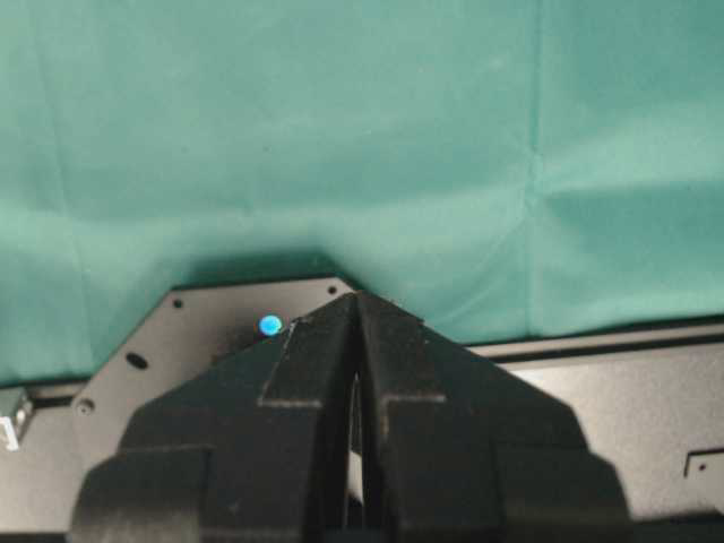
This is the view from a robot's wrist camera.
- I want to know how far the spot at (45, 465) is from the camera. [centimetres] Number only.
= 41.1
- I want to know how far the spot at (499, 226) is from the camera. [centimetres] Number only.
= 38.6
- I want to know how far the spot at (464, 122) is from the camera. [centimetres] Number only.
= 36.1
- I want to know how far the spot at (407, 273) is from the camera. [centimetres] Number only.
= 39.0
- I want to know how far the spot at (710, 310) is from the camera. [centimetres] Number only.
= 42.7
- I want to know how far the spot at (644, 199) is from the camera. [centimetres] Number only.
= 39.0
